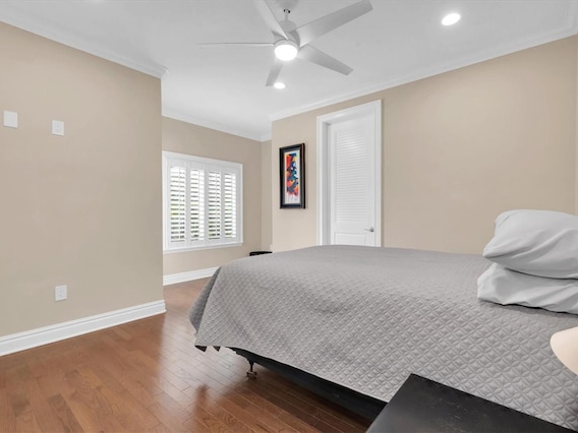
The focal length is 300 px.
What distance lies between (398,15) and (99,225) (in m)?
3.31

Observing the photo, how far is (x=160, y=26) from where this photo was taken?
8.56 feet

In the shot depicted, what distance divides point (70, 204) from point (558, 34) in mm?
4623

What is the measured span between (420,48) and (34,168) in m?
3.69

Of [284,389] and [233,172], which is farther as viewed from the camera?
[233,172]

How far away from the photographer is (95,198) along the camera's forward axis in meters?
2.98

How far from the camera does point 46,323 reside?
2.68 meters

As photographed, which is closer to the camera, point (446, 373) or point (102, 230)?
point (446, 373)

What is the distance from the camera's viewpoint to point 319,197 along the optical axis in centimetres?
425

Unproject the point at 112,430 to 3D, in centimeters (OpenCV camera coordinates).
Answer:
(-89, 108, 154)

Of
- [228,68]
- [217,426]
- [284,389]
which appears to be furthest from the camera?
[228,68]

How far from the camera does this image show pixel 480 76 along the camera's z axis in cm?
294

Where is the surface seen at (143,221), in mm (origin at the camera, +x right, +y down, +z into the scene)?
(-1588, 50, 3345)

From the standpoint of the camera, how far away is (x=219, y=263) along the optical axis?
548cm

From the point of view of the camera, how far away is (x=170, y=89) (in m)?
3.94

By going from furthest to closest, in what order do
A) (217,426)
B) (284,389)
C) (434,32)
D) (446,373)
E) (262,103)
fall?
(262,103)
(434,32)
(284,389)
(217,426)
(446,373)

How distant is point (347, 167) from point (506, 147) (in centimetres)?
181

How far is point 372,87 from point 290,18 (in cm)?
157

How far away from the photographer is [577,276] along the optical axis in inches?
35.1

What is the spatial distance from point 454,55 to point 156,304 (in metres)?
4.14

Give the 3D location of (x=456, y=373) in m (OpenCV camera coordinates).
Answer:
(0.59, 0.56, 1.03)

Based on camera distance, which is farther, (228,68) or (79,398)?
(228,68)

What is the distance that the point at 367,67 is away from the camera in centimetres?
326
